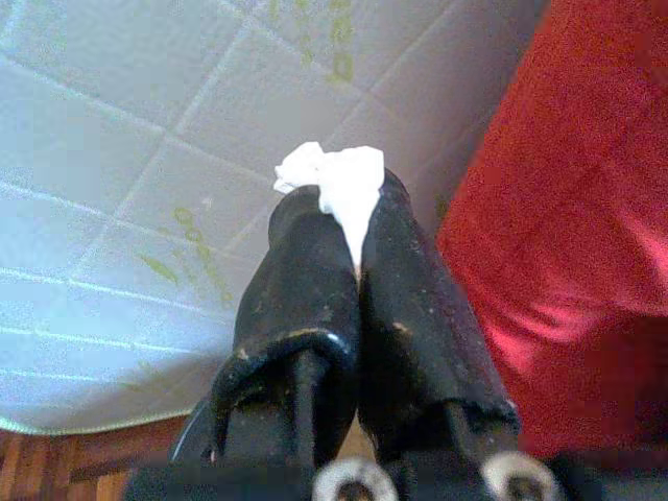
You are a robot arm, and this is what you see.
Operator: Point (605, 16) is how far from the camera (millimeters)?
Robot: 173
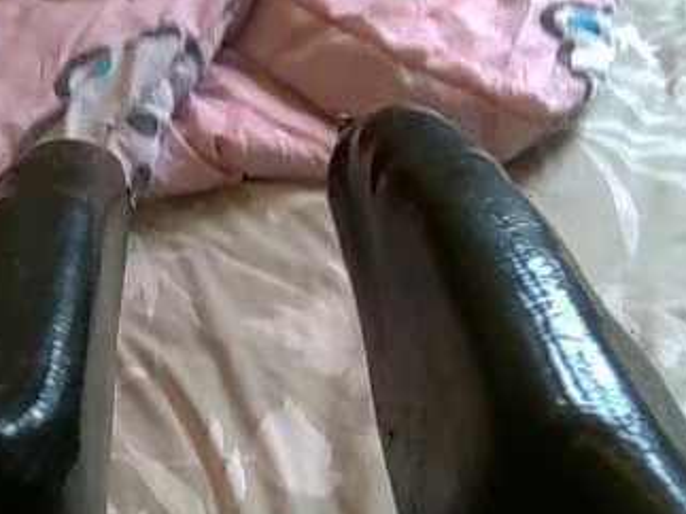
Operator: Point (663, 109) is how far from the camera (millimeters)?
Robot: 679
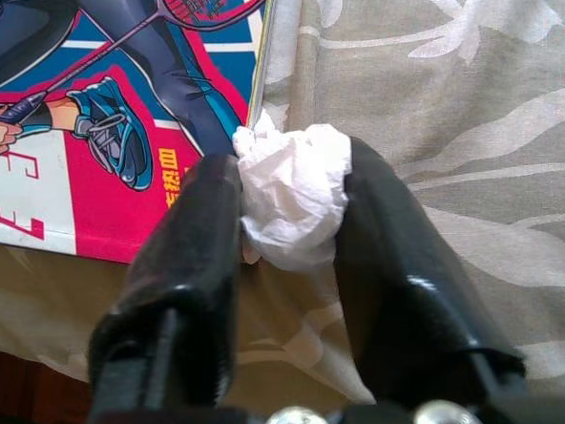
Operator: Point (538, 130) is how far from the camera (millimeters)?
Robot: 114
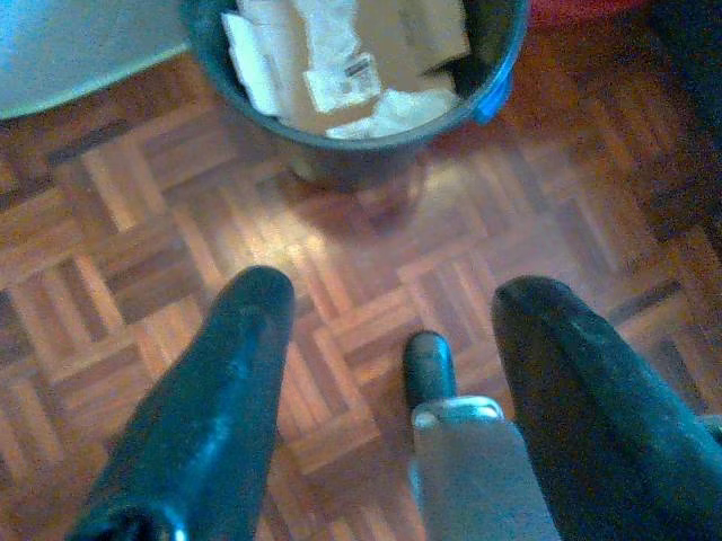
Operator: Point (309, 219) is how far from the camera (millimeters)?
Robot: 653
